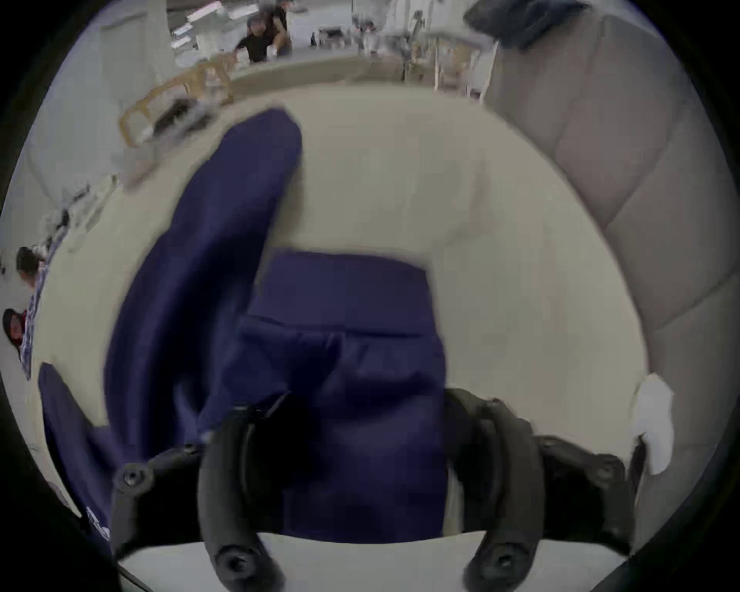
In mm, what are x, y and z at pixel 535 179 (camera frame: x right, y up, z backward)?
(250, 178, -237)

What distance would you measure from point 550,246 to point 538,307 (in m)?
0.09

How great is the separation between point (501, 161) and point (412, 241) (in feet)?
0.79

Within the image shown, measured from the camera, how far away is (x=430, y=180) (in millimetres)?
201

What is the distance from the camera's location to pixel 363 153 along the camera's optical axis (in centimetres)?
22.1

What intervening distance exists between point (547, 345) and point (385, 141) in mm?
288

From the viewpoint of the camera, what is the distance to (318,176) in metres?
0.20

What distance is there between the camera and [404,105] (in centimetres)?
33.6

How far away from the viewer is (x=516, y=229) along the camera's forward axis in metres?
0.18

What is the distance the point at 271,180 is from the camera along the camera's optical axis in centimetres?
16.0

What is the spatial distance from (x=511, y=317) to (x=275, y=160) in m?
0.25

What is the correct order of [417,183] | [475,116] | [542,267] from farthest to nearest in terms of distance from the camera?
[475,116]
[417,183]
[542,267]

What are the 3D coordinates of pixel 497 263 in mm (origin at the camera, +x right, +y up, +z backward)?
(103, 27, -157)

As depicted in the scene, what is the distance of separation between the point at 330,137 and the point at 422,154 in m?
0.12

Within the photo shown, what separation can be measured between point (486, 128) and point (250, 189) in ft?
1.47

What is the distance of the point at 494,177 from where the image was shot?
0.22 metres

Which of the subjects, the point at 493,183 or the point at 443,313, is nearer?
the point at 443,313

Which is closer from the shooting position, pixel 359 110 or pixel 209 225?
pixel 209 225

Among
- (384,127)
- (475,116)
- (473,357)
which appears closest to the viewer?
(473,357)

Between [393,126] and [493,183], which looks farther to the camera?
[393,126]

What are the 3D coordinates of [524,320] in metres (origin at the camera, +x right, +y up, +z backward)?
(0.114, -0.017, -0.136)

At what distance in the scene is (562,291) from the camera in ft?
0.49

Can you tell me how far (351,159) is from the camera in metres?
0.21
